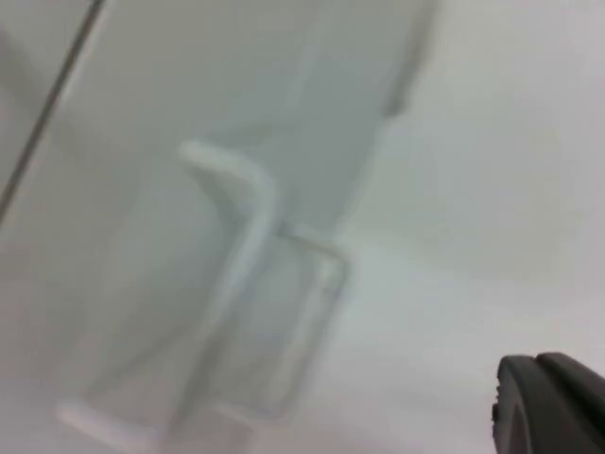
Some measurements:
Which is closer to the camera if you compare point x=337, y=127 and point x=73, y=394?
Answer:
point x=73, y=394
Out of point x=148, y=129 and point x=506, y=167, which is closer in?
Answer:
point x=148, y=129
Estimate the camera's range to point x=154, y=252. In millimetres, please.
Answer:
143
Distance between point x=337, y=127 and point x=148, y=129 please
In millimetres, please.
Answer:
110
